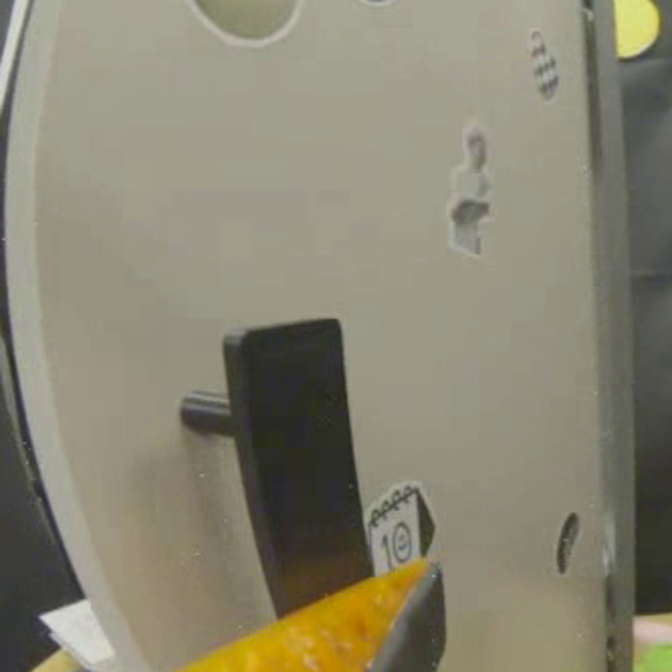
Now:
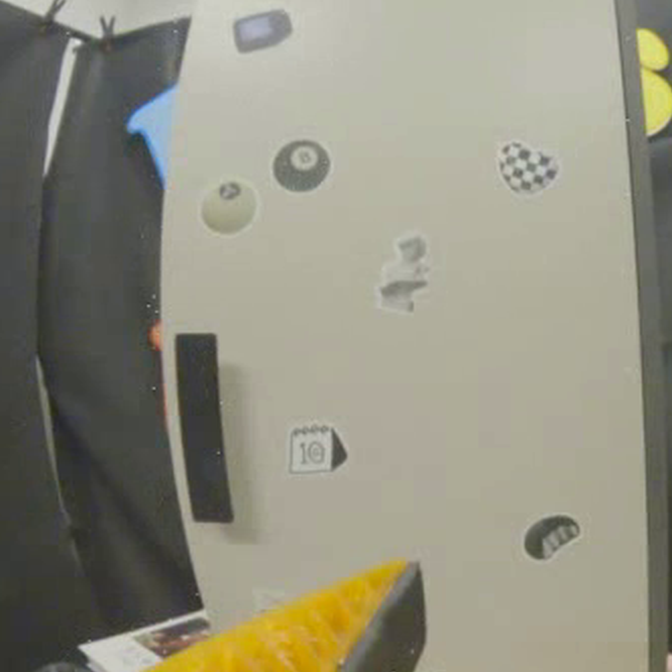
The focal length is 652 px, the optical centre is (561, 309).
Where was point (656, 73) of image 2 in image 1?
out of view
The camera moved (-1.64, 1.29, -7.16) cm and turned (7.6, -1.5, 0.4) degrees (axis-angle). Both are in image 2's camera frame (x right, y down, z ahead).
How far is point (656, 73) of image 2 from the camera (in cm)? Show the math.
Same point in image 1: out of view, so can't triangulate
Depth ≈ 106.7 cm
